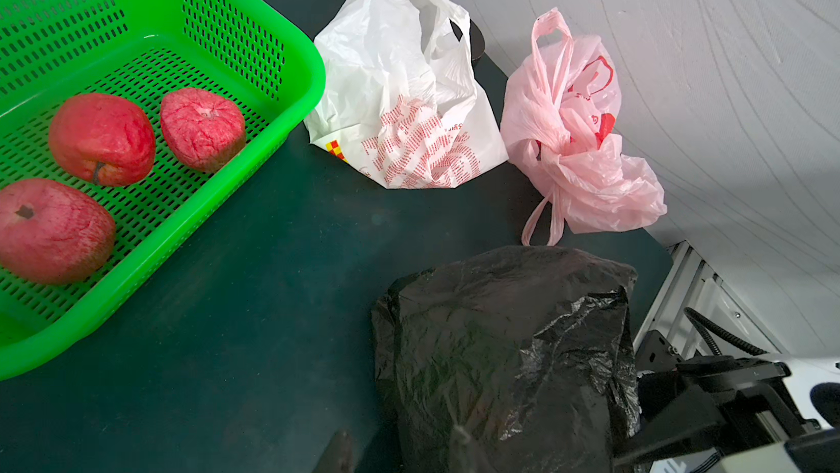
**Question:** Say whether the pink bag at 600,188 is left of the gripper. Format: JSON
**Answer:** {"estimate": false}

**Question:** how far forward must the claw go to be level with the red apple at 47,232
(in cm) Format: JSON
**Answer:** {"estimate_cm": 16.4}

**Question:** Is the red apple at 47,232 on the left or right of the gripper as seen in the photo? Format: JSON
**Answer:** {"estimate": "left"}

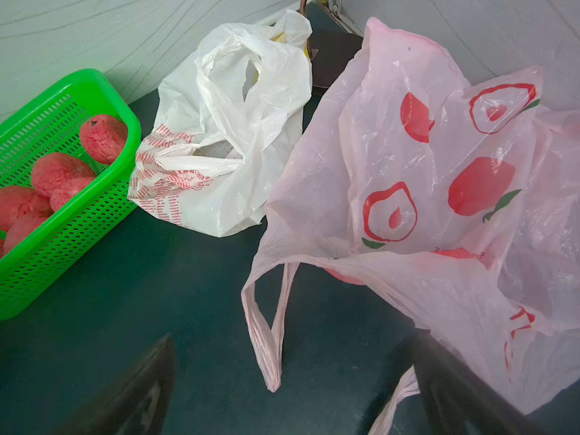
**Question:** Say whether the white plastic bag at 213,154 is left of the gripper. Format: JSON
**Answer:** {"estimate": true}

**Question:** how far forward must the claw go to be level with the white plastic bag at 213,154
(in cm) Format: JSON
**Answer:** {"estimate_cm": 25.6}

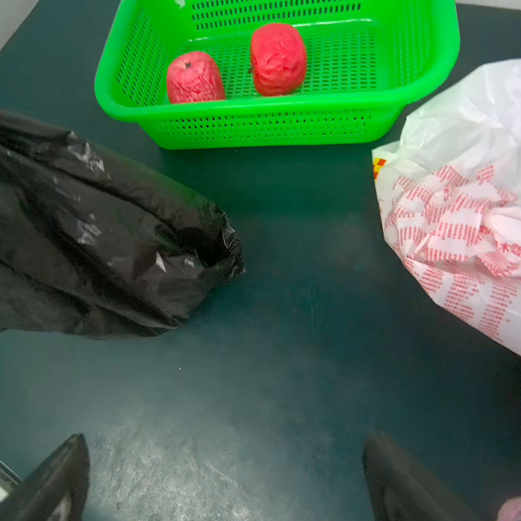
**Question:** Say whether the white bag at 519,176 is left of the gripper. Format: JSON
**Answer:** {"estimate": false}

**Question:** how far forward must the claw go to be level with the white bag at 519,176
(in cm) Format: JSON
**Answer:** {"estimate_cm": 20.7}

